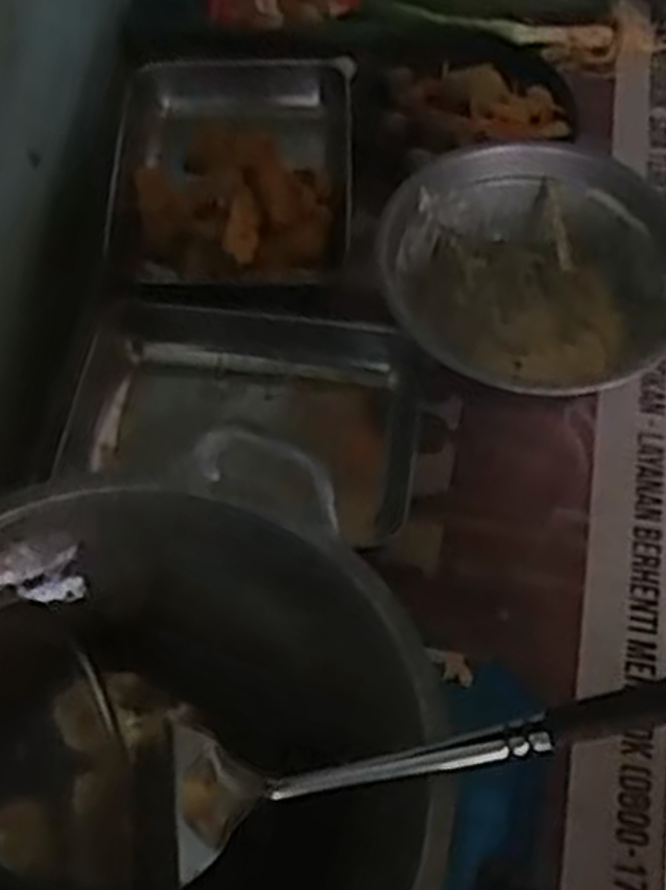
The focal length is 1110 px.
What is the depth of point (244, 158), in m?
0.94
